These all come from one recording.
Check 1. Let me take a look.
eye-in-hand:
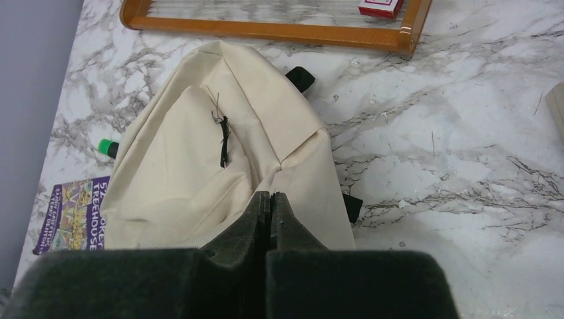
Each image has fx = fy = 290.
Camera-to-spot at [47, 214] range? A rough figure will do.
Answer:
I'd say 54 cm.
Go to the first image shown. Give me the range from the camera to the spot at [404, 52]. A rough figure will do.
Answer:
Somewhere near 28 cm.
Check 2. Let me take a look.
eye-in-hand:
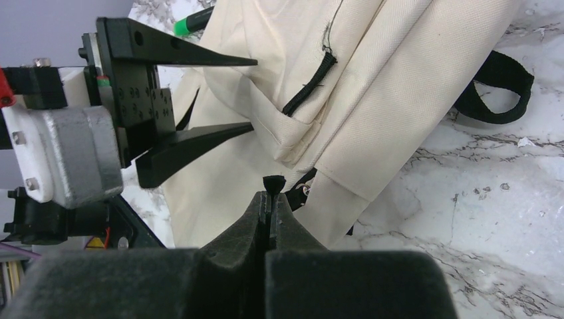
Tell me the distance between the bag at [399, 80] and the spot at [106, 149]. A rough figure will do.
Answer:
I'd say 17 cm.
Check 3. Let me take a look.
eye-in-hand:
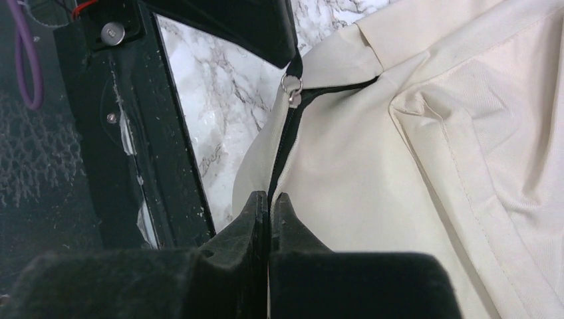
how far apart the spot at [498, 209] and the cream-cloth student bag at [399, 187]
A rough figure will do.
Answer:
Looks like 8 cm.
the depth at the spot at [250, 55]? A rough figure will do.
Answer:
It's about 32 cm away.
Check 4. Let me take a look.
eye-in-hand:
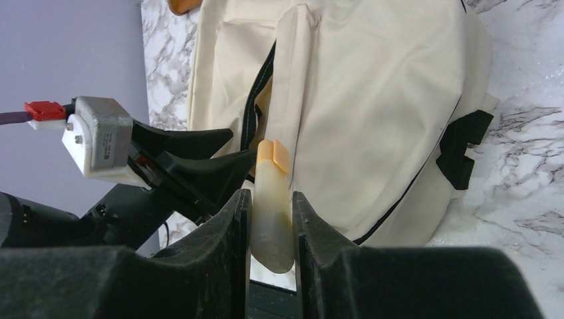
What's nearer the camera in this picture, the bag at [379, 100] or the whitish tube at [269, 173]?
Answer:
The whitish tube, by the look of it.
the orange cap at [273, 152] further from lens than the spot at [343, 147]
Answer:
nope
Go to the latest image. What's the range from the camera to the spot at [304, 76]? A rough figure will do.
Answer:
The camera is 31 cm from the spot at [304, 76].
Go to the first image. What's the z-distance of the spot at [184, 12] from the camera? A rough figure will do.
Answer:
Its depth is about 48 cm.
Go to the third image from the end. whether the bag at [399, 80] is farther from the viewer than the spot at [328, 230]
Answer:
nope
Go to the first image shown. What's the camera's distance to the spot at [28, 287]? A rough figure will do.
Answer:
About 3 cm from the camera.
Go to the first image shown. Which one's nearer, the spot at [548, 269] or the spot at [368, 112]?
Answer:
Should be the spot at [548, 269].
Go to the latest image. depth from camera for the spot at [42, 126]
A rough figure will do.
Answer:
The depth is 19 cm.
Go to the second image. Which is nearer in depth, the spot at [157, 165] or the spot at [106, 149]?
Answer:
The spot at [106, 149] is closest.
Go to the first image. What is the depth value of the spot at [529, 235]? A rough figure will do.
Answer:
22 cm, roughly.
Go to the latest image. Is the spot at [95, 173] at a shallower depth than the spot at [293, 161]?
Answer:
yep
